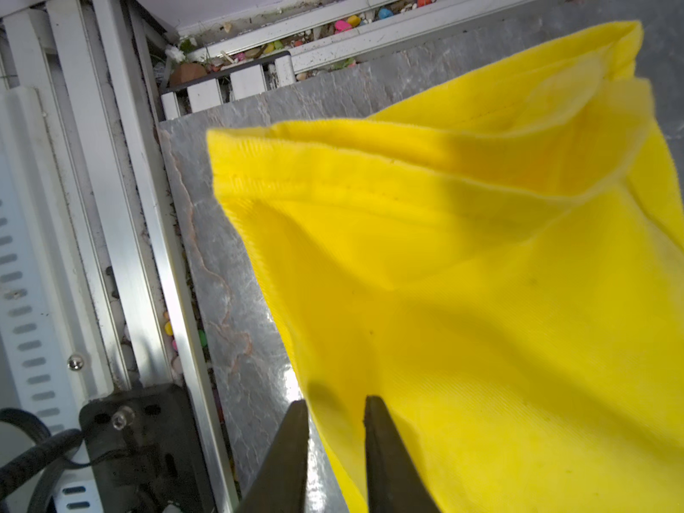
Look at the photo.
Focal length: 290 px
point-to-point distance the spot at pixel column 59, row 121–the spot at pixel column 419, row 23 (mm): 226
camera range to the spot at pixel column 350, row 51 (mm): 174
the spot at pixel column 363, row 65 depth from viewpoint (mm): 156
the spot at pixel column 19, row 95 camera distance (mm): 166
